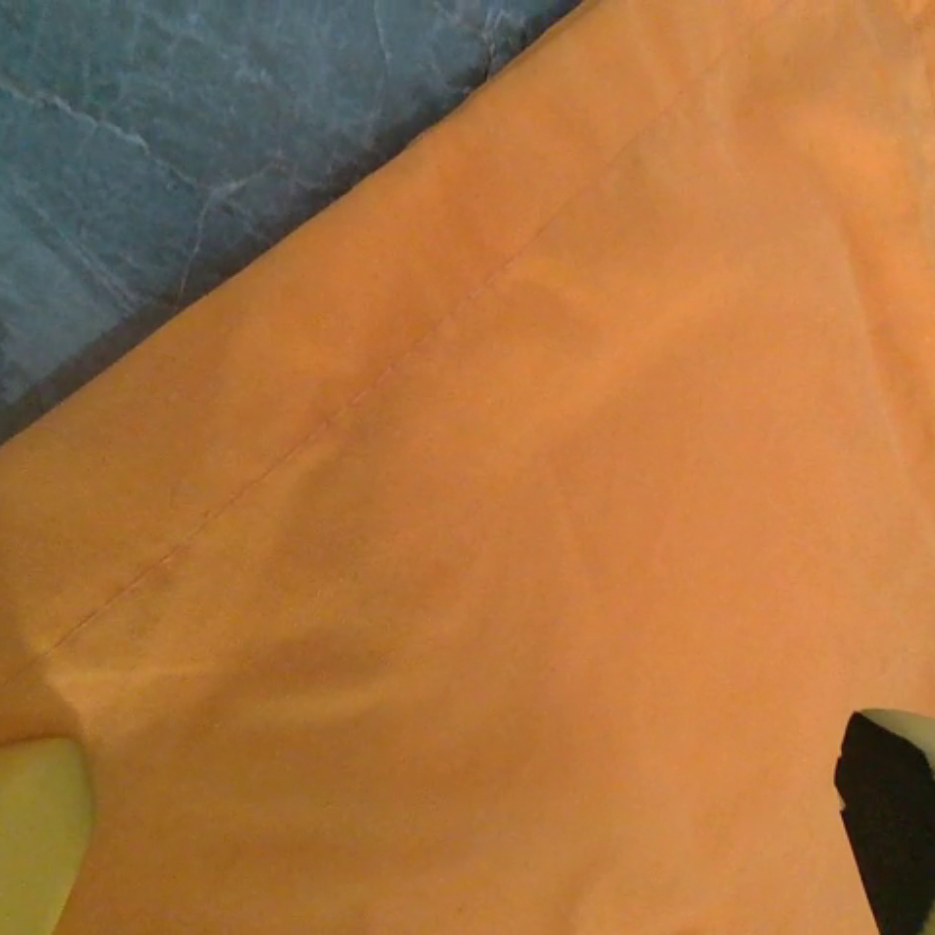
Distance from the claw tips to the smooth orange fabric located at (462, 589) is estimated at 4 centimeters.
